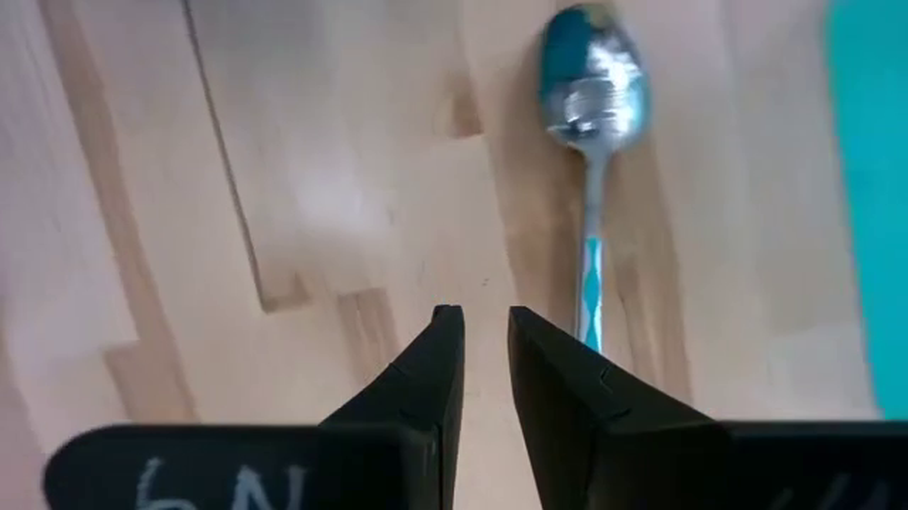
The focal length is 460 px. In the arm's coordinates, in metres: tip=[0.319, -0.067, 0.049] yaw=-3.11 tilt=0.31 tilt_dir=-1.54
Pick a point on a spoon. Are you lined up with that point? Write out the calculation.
Spoon: pixel (593, 91)
Spot straight below the gripper: (481, 299)
Offset right in the image ≈ 0.035 m
Offset up in the image ≈ 0.069 m
Image right, in the arm's axes = (cos(yaw), sin(yaw)) = (cos(-3.11), sin(-3.11)) = (-1.000, -0.032)
Image up, in the arm's axes = (-sin(yaw), cos(yaw)) = (0.032, -1.000)
Move = offset right × image right + offset up × image up = 0.035 × (-1.000, -0.032) + 0.069 × (0.032, -1.000) = (-0.033, -0.070) m
Goal = tip + move = (0.319, -0.067) + (-0.033, -0.070) = (0.286, -0.137) m
Distance to move = √((-0.033)² + (-0.070)²) = 0.077 m
Lined up (within 0.02 m)? 0.077 ≥ 0.02, so no
